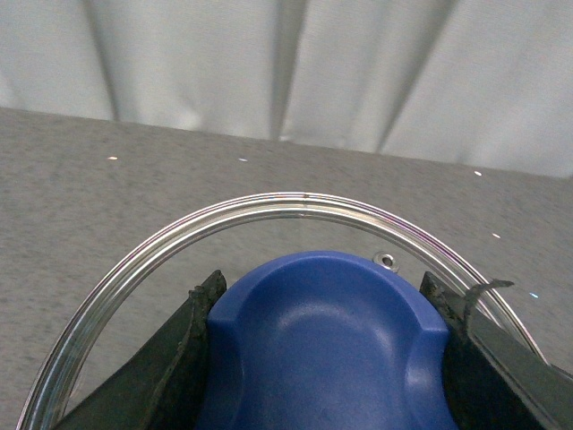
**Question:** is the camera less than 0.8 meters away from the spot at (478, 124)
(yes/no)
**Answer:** Yes

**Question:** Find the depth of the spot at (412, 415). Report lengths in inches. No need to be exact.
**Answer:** 3 inches

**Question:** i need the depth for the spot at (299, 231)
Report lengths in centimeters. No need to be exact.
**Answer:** 34 centimeters

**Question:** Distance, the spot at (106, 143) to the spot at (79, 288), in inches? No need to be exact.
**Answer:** 7 inches

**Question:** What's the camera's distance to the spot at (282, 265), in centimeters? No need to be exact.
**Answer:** 8 centimeters

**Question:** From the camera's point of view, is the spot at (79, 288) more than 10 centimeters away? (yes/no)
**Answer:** Yes

